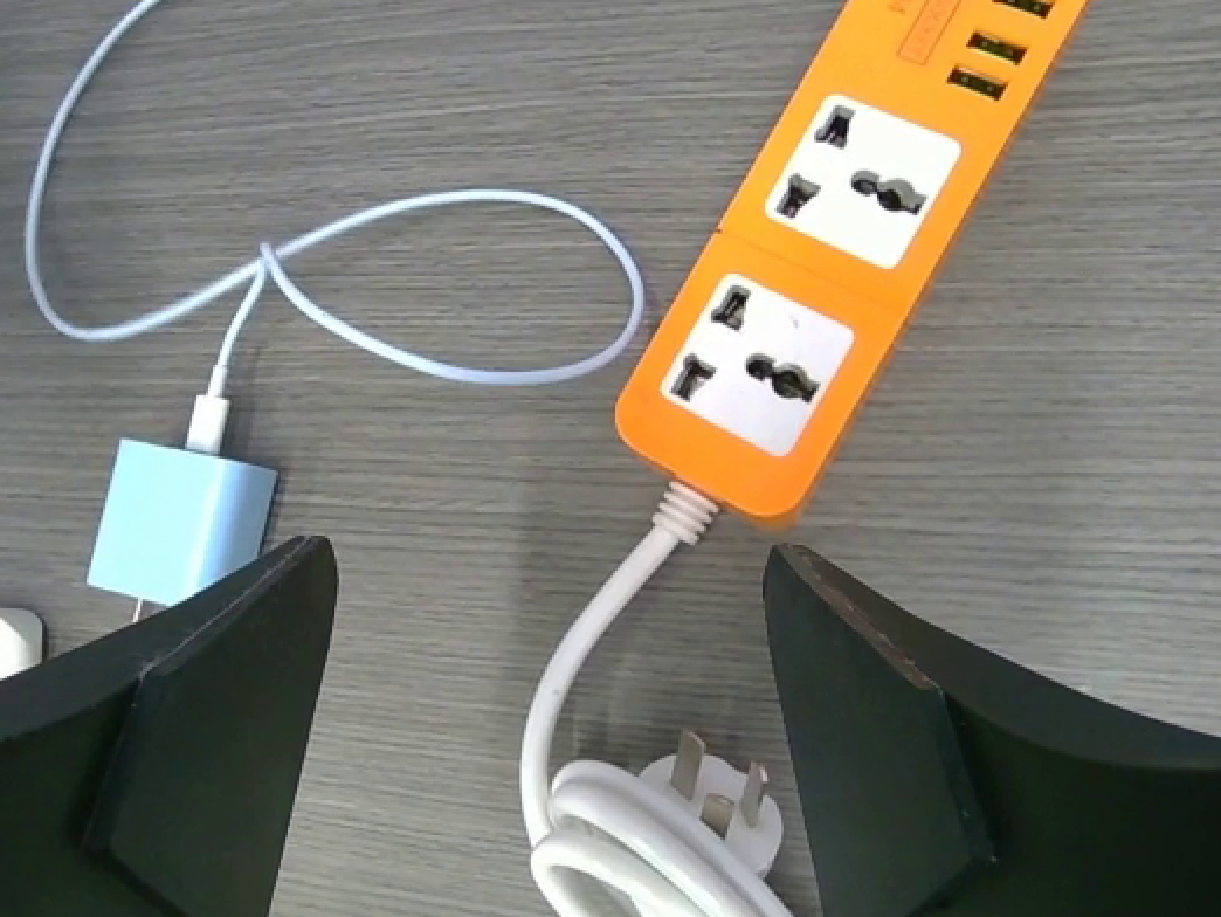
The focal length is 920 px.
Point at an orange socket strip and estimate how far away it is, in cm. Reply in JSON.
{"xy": [749, 384], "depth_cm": 21.0}
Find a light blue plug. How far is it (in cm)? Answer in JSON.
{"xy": [188, 513], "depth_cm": 24.7}
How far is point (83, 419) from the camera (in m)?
0.291
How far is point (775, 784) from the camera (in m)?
0.225
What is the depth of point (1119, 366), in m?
0.220
